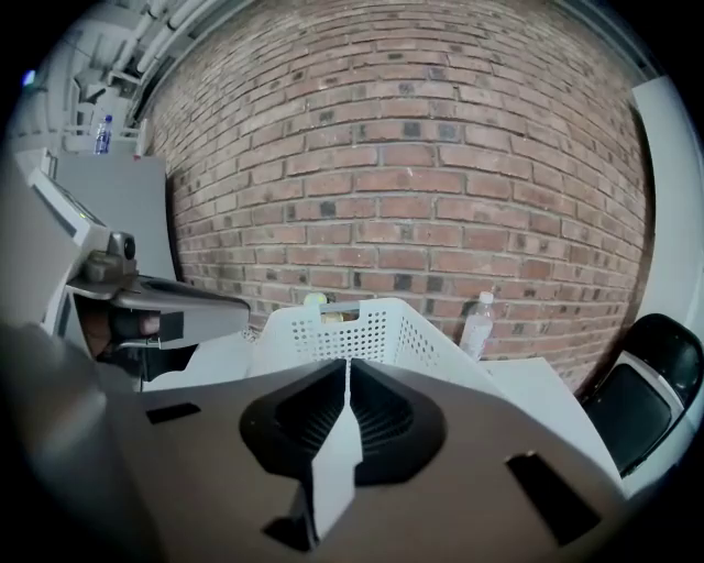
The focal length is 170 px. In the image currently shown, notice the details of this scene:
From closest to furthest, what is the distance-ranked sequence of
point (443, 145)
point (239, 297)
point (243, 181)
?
1. point (443, 145)
2. point (243, 181)
3. point (239, 297)

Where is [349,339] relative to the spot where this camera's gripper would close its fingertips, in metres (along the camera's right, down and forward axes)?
(-0.002, 0.072, 0.230)

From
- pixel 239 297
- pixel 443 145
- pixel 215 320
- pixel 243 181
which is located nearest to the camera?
pixel 215 320

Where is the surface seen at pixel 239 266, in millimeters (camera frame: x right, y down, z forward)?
(-390, -45, 501)

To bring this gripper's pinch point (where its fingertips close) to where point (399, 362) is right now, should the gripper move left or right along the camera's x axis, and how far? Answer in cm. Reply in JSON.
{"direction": "right", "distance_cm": 10.5}

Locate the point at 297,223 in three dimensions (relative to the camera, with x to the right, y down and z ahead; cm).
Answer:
(-14.7, -14.7, 41.0)

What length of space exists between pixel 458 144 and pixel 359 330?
457 millimetres

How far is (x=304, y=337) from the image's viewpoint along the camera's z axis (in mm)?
312

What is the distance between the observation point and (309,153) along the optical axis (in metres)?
0.34

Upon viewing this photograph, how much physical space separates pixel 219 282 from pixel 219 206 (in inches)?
11.40

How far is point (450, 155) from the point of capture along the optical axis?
0.28m

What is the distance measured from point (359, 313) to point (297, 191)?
333 mm

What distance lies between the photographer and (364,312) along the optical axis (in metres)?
0.33

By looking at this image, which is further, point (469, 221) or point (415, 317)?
point (469, 221)

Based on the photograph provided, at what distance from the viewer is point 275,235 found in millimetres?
432

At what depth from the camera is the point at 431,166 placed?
295mm

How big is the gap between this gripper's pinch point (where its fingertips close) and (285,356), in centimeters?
23.8

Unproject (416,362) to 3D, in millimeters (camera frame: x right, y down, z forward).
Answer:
(111, 147, 267)

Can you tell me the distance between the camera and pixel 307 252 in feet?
1.39

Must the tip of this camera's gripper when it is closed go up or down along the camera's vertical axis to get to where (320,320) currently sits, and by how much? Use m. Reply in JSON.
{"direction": "down", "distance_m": 0.026}

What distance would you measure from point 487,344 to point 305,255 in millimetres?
571

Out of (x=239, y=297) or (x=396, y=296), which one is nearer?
(x=396, y=296)

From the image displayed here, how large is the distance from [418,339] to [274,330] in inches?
9.82

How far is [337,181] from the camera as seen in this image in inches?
13.85

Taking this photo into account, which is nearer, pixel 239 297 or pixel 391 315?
pixel 391 315

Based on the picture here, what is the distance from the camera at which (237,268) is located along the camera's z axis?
0.51m

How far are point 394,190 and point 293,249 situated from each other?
11.53 inches
